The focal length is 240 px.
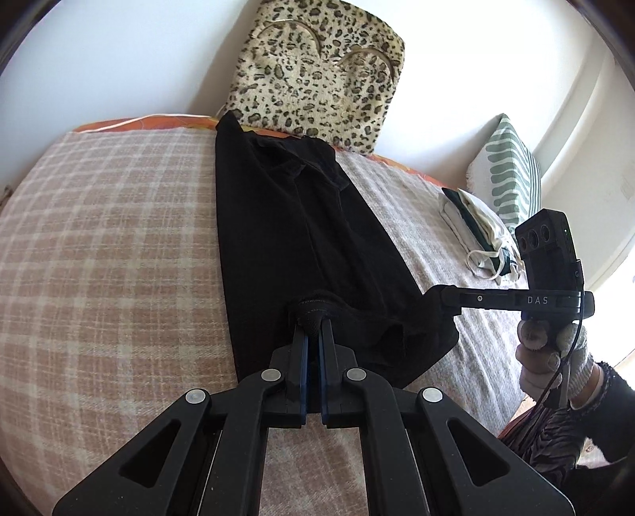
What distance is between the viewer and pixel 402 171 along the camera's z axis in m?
0.56

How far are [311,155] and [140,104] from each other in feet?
1.44

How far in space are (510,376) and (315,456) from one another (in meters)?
0.31

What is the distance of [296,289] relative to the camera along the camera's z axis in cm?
20.2

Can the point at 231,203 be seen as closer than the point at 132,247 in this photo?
No

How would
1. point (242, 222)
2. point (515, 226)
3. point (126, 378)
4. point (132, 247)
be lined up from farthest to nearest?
point (515, 226)
point (242, 222)
point (132, 247)
point (126, 378)

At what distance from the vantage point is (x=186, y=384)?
0.13 metres

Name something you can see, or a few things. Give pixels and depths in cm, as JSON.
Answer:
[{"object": "coarse woven checked blanket", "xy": [111, 246], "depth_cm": 16.1}]

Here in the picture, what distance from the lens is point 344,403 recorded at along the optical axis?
0.07 metres

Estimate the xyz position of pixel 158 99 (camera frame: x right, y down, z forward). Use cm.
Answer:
(-35.9, -38.1, 37.8)

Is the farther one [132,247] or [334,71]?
[334,71]

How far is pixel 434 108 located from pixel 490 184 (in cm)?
37.8

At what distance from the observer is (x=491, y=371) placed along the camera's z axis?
0.24 meters

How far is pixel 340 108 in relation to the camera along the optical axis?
18.30 inches

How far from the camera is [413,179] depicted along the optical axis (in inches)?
22.03

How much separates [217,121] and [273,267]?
385mm

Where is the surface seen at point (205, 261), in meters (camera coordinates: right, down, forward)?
(-0.093, -0.003, 0.195)

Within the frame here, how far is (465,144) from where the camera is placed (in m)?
0.71
